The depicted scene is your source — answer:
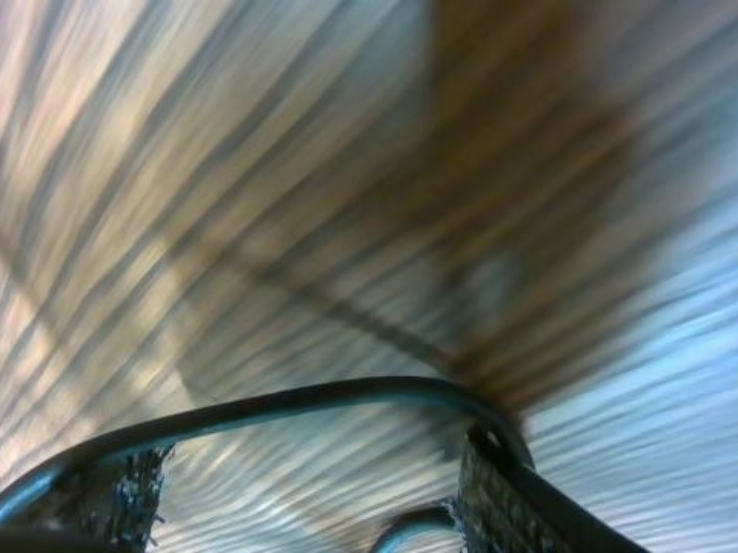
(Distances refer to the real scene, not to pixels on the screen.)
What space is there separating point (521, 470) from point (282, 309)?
1.80 inches

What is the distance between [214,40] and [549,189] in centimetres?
4.6

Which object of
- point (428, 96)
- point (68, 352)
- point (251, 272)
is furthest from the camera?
point (68, 352)

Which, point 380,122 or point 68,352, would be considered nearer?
point 380,122

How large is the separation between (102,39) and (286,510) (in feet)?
0.39

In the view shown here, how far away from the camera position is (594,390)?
0.278 ft

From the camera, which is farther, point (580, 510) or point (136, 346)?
point (136, 346)

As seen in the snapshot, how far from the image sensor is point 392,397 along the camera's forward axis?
91mm

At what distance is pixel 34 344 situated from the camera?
0.359 ft

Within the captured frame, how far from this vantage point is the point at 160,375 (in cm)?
10.6

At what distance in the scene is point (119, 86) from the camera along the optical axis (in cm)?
6.6

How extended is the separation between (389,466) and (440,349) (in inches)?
1.53

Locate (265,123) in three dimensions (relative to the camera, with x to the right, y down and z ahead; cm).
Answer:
(-1.4, -2.1, 6.6)

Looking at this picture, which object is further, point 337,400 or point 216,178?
point 337,400

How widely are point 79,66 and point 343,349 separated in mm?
61

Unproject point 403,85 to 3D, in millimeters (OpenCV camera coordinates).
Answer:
(4, -23, 60)

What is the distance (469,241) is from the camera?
0.07 m

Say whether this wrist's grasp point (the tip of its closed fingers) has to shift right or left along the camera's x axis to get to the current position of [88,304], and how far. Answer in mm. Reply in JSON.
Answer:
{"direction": "left", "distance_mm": 47}

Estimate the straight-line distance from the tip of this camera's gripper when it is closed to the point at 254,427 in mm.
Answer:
23

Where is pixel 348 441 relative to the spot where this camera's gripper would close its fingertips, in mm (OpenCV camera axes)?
(6, 1, 13)

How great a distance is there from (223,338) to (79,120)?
1.80 inches

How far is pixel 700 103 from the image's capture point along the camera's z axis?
5.6 centimetres

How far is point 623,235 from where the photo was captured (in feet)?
0.22

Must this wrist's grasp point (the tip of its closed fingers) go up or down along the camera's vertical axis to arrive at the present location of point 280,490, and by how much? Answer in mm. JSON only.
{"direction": "down", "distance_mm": 21}

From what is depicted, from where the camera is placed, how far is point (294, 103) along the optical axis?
0.208 ft

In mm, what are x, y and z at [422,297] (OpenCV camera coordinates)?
(8, 3, 79)

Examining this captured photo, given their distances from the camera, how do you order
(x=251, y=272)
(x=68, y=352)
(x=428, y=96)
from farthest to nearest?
(x=68, y=352)
(x=251, y=272)
(x=428, y=96)
